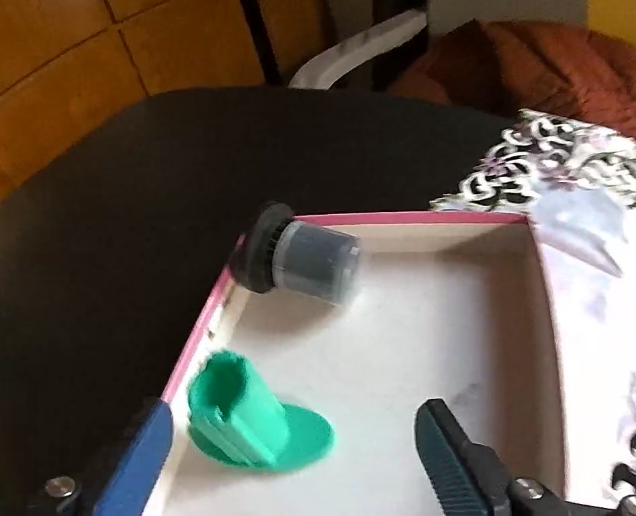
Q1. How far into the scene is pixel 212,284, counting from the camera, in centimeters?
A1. approx. 29.3 cm

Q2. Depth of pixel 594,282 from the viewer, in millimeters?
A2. approx. 219 mm

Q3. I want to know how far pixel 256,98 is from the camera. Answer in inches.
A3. approx. 21.7 in

